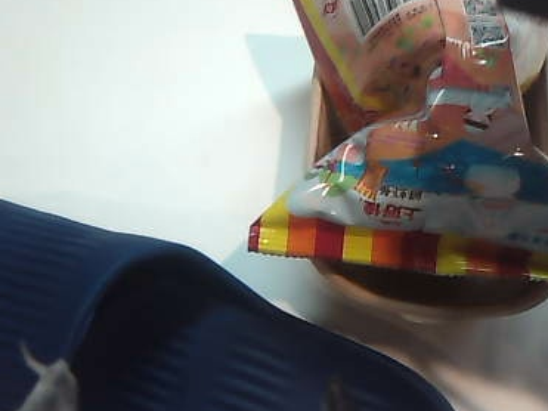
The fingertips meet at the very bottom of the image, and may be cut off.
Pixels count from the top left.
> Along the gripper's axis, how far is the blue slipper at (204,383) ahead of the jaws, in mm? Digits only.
134
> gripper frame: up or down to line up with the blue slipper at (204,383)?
down
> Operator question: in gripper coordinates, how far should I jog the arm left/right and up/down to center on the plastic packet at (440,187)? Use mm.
right 72 / down 53
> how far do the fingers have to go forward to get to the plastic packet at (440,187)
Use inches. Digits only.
5.4
